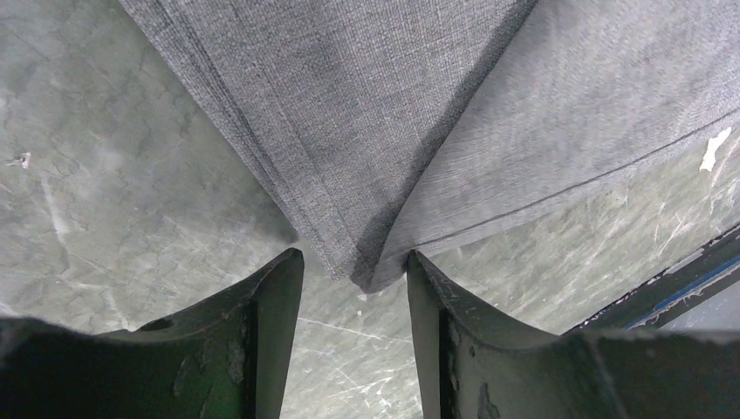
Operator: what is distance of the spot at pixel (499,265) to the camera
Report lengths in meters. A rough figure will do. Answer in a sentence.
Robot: From the lens, the spot at pixel (499,265) is about 0.22 meters away.
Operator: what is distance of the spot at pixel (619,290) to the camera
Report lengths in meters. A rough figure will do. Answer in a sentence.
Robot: From the lens, the spot at pixel (619,290) is about 0.30 meters away.
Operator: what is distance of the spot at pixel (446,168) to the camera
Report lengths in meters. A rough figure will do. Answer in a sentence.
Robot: From the lens, the spot at pixel (446,168) is about 0.15 meters away.
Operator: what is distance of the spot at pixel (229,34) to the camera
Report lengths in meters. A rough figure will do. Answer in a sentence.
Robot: From the lens, the spot at pixel (229,34) is about 0.10 meters away.
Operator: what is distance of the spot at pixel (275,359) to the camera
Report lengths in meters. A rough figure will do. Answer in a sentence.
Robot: From the lens, the spot at pixel (275,359) is about 0.11 meters away.
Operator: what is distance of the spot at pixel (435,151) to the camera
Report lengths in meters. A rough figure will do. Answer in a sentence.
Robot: From the lens, the spot at pixel (435,151) is about 0.15 meters away.
